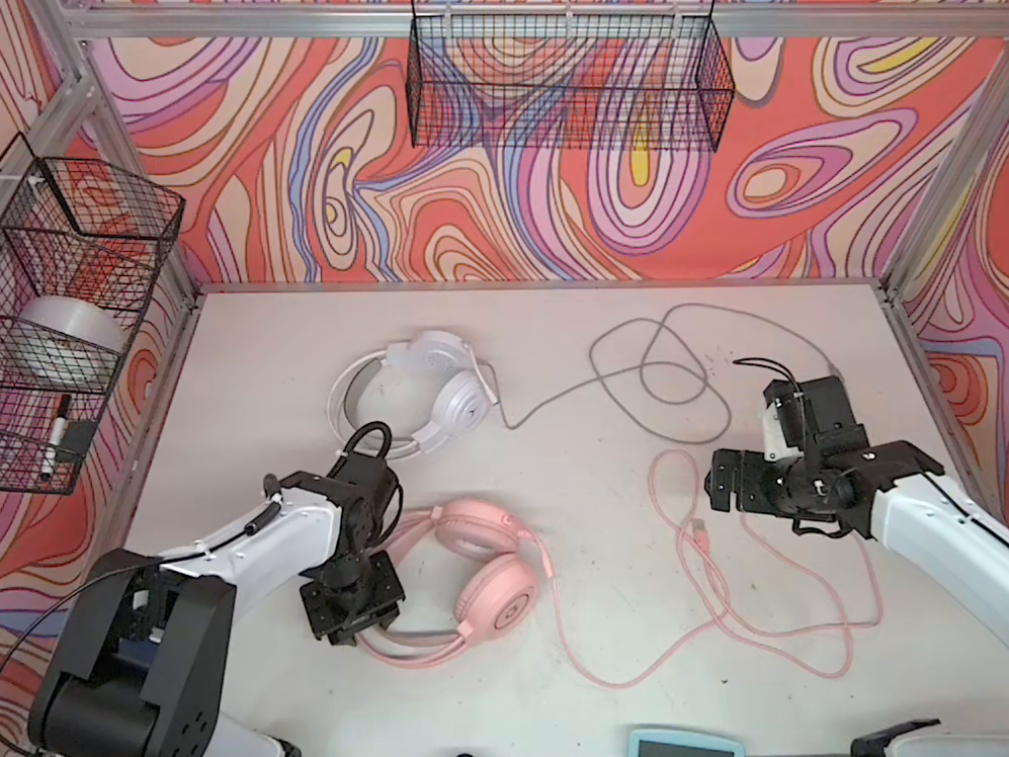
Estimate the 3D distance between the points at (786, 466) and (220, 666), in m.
0.550
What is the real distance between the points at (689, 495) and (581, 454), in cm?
15.4
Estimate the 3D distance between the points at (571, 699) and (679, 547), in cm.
23.1
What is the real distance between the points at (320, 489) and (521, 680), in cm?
35.0
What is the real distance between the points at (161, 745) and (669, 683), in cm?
57.8
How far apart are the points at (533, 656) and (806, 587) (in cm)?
34.7
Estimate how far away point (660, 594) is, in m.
0.901
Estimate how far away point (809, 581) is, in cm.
91.5
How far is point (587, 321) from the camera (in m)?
1.196
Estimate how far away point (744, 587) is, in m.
0.906
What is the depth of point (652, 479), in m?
0.999
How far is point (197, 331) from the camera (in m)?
1.177
